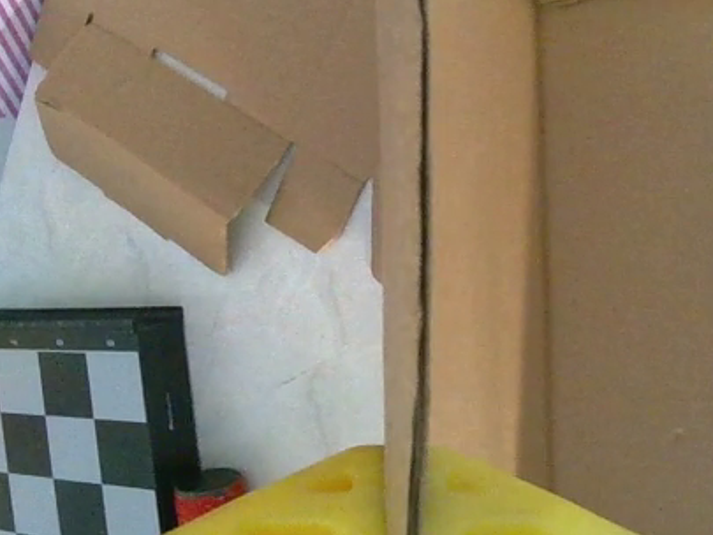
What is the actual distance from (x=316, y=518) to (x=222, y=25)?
359 millimetres

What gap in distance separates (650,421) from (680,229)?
0.268 ft

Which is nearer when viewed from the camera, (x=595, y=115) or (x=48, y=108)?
(x=595, y=115)

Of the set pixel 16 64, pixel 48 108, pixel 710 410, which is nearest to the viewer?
pixel 710 410

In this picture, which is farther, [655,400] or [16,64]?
[16,64]

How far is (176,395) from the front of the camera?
423 millimetres

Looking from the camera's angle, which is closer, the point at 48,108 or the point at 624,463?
the point at 624,463

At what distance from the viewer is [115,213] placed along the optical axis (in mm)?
441

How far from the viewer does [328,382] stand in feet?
1.288

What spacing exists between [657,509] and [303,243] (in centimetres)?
21.5

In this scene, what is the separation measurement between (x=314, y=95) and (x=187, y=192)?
87mm

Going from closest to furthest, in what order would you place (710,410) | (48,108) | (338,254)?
(710,410) < (338,254) < (48,108)

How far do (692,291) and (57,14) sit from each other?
0.401m

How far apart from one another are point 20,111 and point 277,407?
26.4 cm

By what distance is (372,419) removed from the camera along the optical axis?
1.261ft

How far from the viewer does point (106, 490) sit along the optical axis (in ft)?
1.381

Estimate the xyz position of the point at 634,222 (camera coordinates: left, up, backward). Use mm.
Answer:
(-118, 19, -286)

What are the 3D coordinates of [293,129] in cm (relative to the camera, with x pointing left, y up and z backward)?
(3.4, 7.6, -37.6)

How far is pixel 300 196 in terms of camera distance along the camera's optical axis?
1.246ft

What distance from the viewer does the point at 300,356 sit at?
398 mm

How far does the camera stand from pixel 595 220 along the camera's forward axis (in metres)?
0.293

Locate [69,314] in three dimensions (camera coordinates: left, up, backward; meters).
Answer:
(0.182, -0.029, -0.448)

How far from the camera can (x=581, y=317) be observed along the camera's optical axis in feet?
0.979
